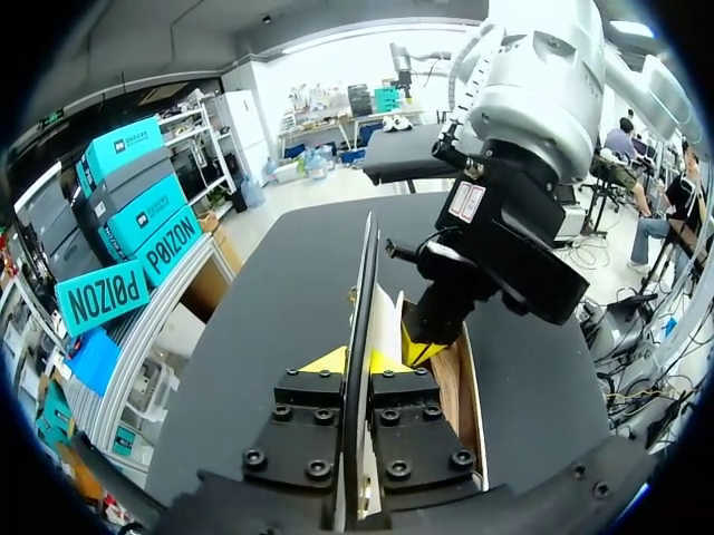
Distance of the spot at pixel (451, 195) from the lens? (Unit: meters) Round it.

0.16 m

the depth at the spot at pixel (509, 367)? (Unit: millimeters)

253 mm

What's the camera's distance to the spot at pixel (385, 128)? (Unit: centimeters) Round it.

176 cm

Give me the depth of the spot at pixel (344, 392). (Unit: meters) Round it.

0.08 m

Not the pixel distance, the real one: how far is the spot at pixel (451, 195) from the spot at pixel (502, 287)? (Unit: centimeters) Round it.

8 cm

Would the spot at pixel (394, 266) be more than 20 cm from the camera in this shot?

yes

